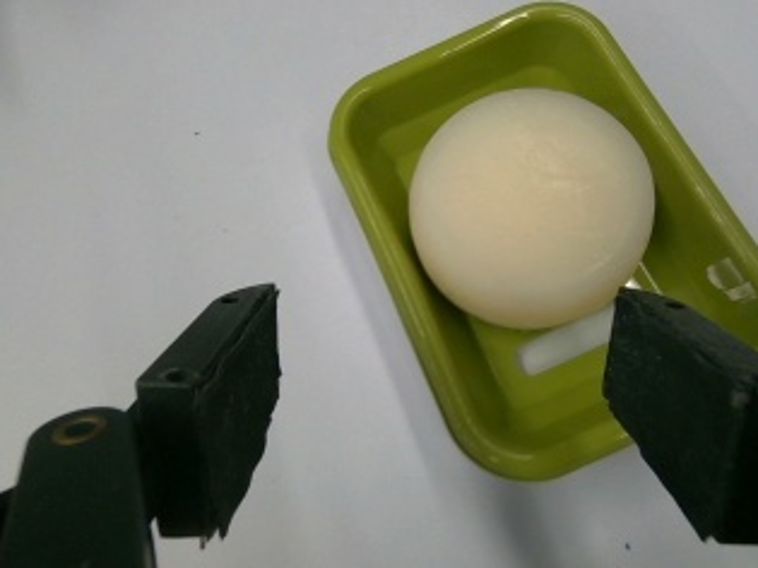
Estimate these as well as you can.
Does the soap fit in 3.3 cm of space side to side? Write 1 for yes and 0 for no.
0
